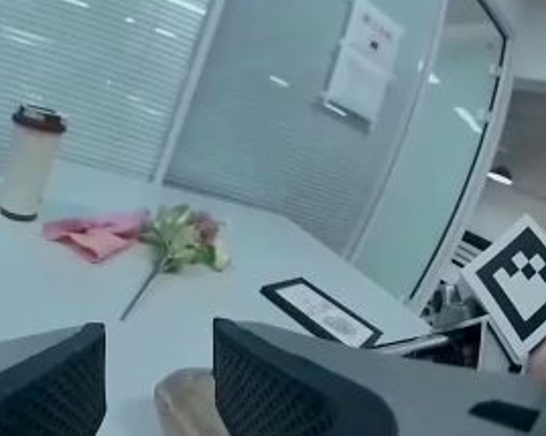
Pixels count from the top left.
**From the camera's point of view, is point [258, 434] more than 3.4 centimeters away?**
Yes

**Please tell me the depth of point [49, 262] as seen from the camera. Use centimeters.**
Roughly 33.6 centimeters

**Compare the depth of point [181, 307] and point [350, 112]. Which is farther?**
Point [350, 112]

